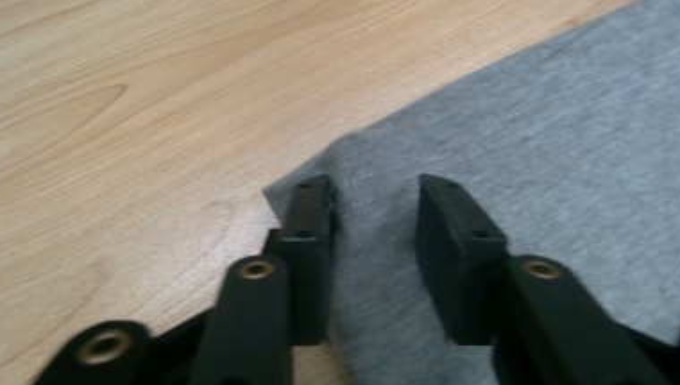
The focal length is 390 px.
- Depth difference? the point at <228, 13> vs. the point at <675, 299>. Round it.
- 7 cm
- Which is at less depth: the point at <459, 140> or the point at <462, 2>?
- the point at <459, 140>
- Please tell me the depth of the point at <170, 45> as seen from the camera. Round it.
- 15 cm
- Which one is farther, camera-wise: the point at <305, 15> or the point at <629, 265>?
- the point at <305, 15>
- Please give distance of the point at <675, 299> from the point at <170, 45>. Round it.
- 17 cm
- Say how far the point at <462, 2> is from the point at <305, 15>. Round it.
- 6 cm
